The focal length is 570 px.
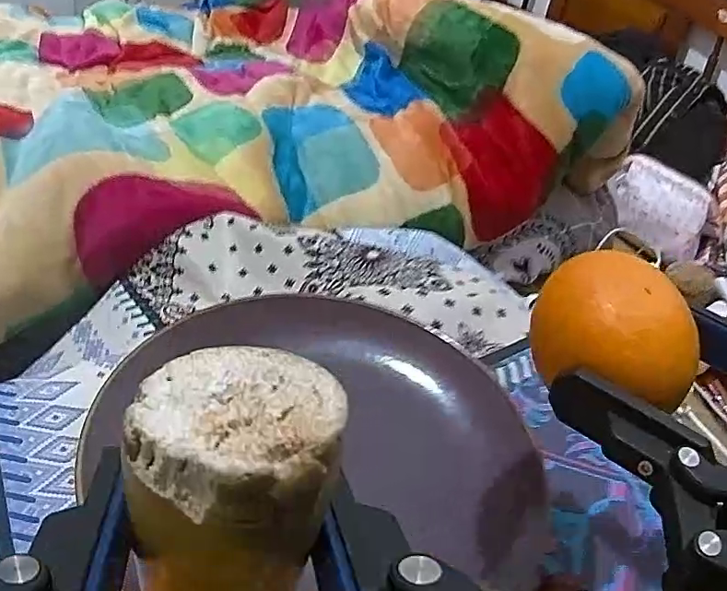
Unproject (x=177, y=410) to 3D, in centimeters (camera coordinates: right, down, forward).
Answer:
(-2.8, 1.8, 8.2)

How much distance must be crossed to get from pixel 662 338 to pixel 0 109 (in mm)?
583

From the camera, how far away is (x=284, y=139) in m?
0.538

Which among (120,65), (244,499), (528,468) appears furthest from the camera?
(120,65)

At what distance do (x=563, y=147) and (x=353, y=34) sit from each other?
0.344m

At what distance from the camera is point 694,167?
0.945 metres

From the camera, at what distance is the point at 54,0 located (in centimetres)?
151.1

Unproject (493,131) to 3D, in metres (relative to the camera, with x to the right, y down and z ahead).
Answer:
(0.159, -0.190, 0.639)

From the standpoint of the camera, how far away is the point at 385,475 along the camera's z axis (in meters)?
0.238

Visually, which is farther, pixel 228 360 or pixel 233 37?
pixel 233 37

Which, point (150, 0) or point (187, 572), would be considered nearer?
point (187, 572)

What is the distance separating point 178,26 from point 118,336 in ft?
2.408

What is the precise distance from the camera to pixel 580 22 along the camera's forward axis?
52.56 inches

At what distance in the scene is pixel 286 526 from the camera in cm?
8.0

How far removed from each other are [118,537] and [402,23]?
2.472 feet

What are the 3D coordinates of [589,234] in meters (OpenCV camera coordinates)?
(0.326, -0.086, 0.761)

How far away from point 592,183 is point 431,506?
2.205 feet

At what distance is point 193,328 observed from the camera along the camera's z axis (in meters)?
0.261

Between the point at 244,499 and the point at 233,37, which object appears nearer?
the point at 244,499

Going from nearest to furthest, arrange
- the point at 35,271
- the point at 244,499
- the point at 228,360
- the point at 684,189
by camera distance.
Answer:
the point at 244,499 < the point at 228,360 < the point at 35,271 < the point at 684,189

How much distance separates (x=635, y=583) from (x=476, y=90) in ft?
1.908

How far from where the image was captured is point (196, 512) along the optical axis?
0.074 m

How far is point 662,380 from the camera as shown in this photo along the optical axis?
6.14 inches
